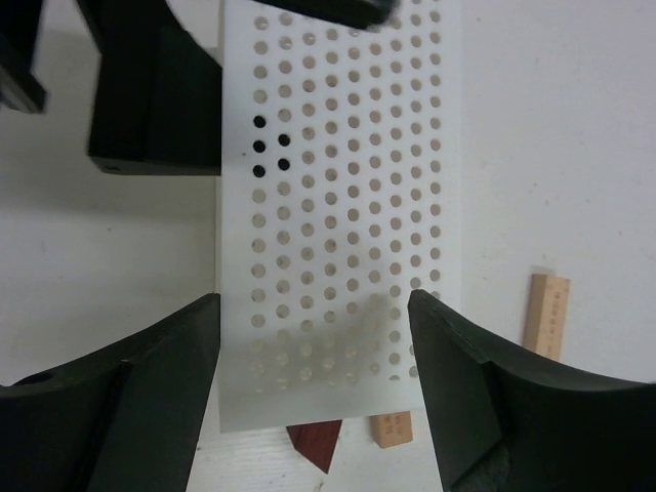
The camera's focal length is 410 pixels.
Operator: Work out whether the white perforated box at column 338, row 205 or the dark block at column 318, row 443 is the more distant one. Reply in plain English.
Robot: The dark block, I'd say.
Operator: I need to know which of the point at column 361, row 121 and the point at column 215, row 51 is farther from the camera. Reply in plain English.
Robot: The point at column 215, row 51 is the more distant one.
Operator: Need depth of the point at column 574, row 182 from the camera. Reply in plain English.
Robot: Its depth is about 34 centimetres.
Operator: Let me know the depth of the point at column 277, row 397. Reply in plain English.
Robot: It's roughly 16 centimetres from the lens.
